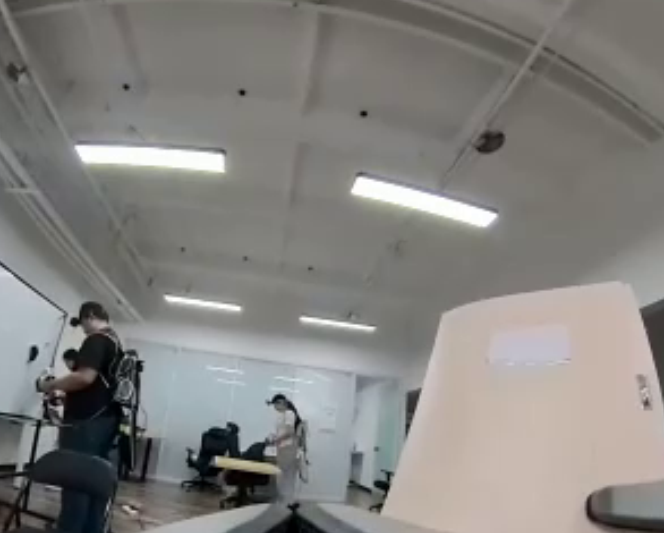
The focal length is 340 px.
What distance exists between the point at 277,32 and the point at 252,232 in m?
2.820

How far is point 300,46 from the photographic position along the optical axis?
2498 mm

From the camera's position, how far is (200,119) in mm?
3116

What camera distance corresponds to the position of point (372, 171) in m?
3.648

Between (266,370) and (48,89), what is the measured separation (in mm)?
4944

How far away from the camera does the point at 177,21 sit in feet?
7.412

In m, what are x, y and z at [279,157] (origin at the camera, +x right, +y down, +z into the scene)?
(-0.528, -1.151, 3.565)

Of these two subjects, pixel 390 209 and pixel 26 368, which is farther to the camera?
pixel 390 209

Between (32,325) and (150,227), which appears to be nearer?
(32,325)

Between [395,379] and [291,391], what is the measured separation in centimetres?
193.8

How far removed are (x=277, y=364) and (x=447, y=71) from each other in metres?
4.839

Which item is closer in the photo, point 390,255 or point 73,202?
point 73,202

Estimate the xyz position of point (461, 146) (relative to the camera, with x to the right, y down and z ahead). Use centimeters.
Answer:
(122.9, -116.3, 321.8)

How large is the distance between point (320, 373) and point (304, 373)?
0.930ft

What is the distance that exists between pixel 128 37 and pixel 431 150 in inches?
111.88

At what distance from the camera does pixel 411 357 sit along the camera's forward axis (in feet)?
19.978

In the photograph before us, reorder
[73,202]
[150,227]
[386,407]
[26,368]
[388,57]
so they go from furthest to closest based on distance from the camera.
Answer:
[386,407] → [150,227] → [73,202] → [388,57] → [26,368]

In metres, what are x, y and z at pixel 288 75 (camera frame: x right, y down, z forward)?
(-0.327, -1.596, 2.741)

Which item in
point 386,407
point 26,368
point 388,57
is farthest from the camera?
point 386,407

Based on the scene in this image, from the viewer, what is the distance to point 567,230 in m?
3.493

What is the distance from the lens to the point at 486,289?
4.698m

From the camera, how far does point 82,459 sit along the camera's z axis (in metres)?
1.162

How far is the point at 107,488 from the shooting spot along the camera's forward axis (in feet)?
3.634
